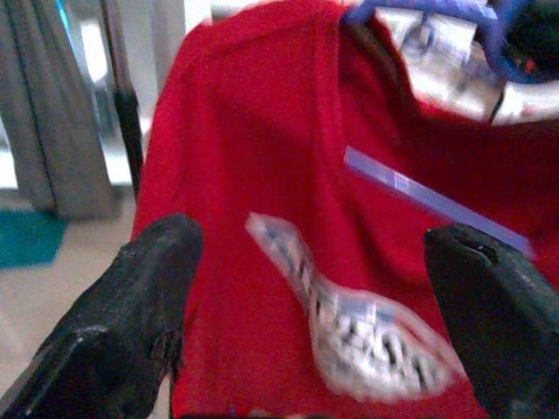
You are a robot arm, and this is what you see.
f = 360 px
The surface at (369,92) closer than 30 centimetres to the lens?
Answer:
yes
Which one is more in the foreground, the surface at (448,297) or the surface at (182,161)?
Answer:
surface at (448,297)
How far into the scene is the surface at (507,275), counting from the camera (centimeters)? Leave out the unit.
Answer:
7.0
